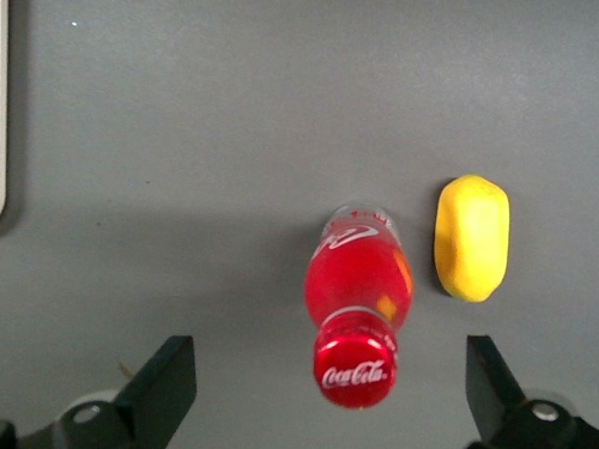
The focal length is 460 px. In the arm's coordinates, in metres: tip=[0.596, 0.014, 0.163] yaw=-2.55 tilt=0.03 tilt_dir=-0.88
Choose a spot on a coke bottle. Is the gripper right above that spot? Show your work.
Coke bottle: at (357, 307)
Spot straight below the gripper: (325, 344)
Error right in the image ≈ 0.011 m
Error up in the image ≈ 0.009 m
Image right, in the arm's axes = (cos(yaw), sin(yaw)) = (cos(-2.55), sin(-2.55)) = (-0.830, -0.558)
Image up, in the arm's axes = (-sin(yaw), cos(yaw)) = (0.558, -0.830)
Move = error right * image right + error up * image up = 0.011 * (-0.830, -0.558) + 0.009 * (0.558, -0.830) = (-0.004, -0.014) m
New position = tip + move = (0.596, 0.014) + (-0.004, -0.014) = (0.592, 0.000) m
Length of the move = sqrt((-0.004)^2 + (-0.014)^2) = 0.015 m
Lined up (within 0.02 m)? 0.015 < 0.02, so yes
